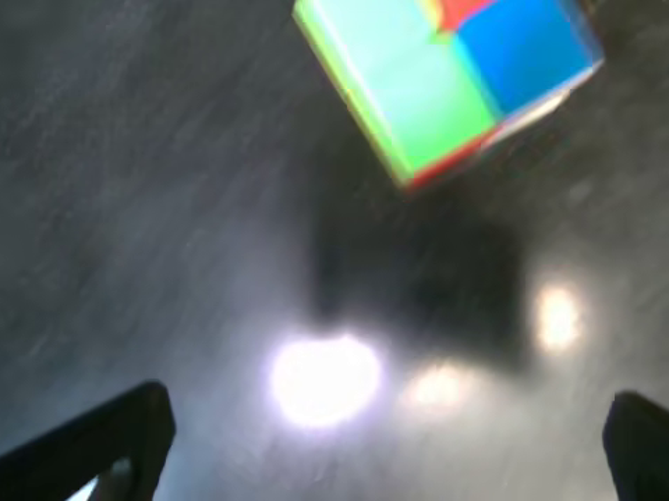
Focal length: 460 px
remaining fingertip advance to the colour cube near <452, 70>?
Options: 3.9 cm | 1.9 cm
3.9 cm
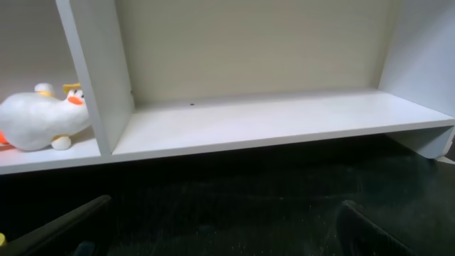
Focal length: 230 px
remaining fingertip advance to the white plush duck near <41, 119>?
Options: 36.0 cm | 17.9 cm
17.9 cm
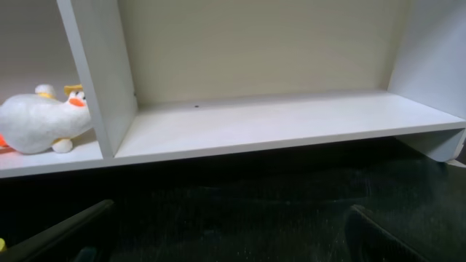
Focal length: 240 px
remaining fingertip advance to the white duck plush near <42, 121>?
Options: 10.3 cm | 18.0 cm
18.0 cm
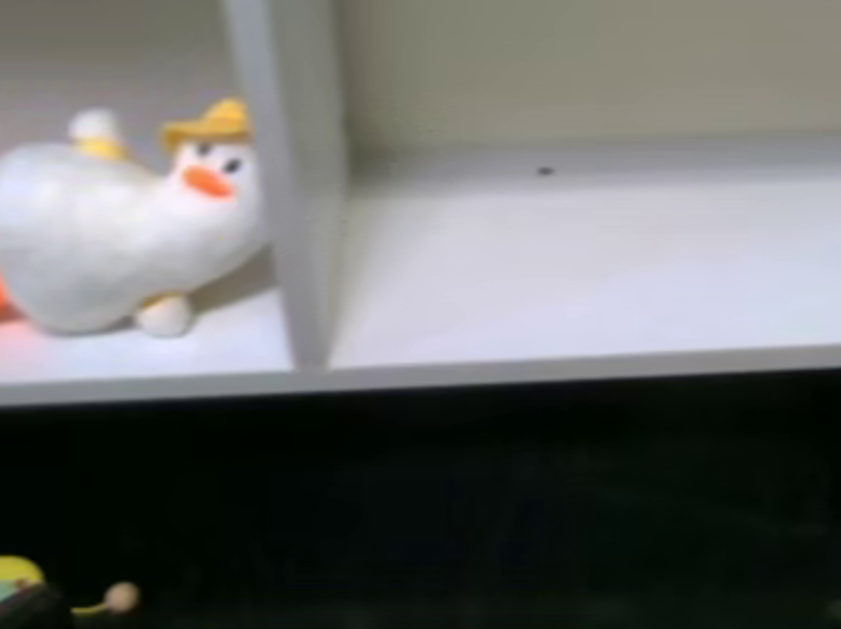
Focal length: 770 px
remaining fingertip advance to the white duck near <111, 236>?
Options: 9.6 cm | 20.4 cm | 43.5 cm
20.4 cm
